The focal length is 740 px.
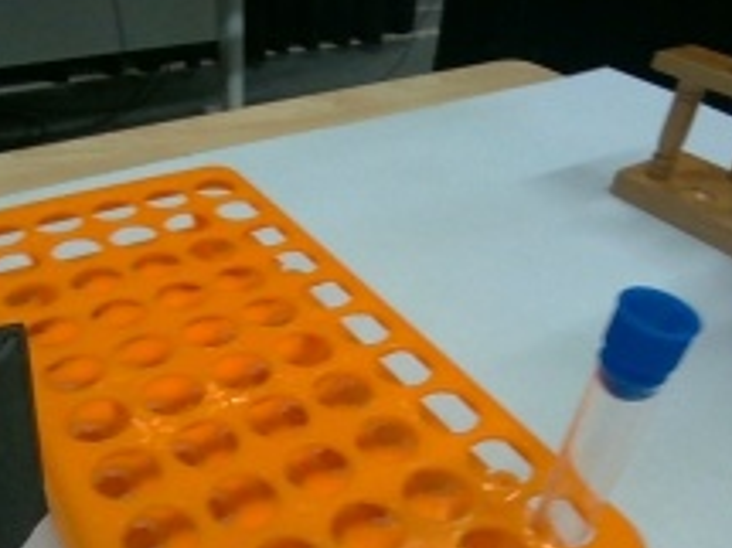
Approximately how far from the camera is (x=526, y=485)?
0.650 feet

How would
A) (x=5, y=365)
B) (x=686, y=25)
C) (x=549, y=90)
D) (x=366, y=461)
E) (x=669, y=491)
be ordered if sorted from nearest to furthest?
(x=5, y=365) < (x=366, y=461) < (x=669, y=491) < (x=549, y=90) < (x=686, y=25)

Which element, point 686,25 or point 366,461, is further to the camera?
point 686,25

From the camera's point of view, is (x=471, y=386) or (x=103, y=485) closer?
(x=103, y=485)

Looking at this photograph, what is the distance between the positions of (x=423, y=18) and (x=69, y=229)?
2644 mm

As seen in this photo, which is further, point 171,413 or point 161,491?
point 171,413

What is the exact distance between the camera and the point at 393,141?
0.50 metres

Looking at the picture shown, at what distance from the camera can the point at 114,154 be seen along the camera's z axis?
49.0cm

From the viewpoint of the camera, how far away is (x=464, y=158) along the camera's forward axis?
0.49 metres

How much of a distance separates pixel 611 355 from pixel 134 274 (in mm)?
173

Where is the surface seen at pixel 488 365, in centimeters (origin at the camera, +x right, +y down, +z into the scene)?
(5.1, 3.9, 31.5)

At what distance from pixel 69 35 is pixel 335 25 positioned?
1069 mm

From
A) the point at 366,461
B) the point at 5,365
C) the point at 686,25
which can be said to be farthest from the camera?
the point at 686,25

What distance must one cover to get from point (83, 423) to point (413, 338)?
0.11 meters

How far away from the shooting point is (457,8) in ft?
5.20

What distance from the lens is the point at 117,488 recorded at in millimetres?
186

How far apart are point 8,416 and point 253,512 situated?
0.12 meters

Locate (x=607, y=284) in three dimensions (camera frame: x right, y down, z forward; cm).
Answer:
(12.0, 0.6, 37.6)

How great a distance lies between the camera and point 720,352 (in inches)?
13.33

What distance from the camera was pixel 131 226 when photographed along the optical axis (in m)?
0.29

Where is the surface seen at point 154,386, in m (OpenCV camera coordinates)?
(-0.063, 0.034, 0.217)

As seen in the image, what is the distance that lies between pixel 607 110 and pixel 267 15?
1.96 meters

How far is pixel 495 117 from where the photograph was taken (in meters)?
0.55
